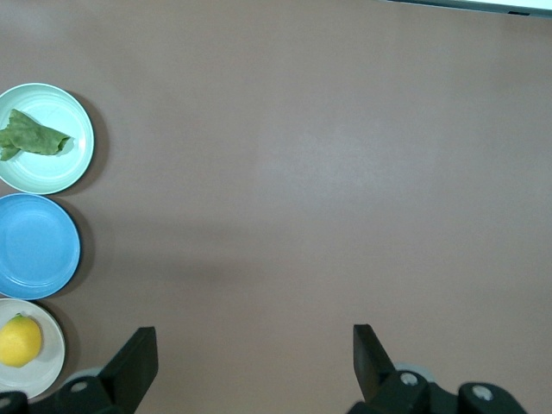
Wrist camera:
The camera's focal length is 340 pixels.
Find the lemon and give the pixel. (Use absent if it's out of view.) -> column 19, row 341
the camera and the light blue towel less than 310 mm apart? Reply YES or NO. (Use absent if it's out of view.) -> absent
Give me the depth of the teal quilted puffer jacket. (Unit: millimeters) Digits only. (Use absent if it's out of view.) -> absent
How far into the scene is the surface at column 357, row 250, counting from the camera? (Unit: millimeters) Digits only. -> 632
